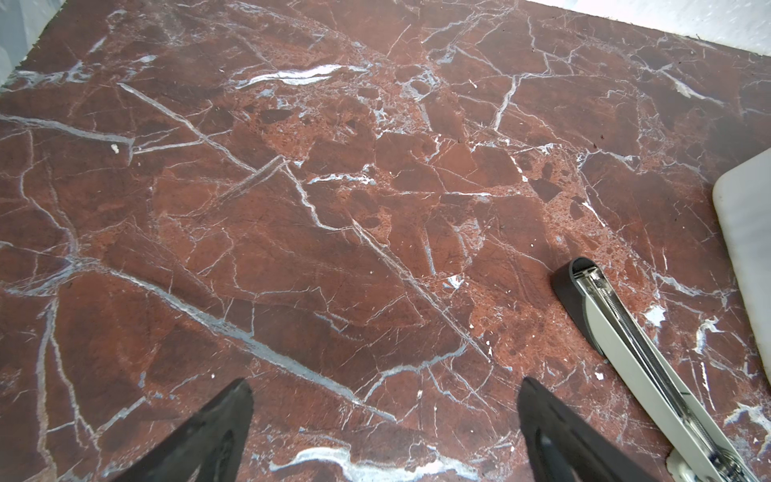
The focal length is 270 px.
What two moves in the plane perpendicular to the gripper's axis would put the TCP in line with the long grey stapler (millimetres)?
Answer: right by 198; down by 99
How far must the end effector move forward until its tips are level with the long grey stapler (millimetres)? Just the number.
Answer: 28
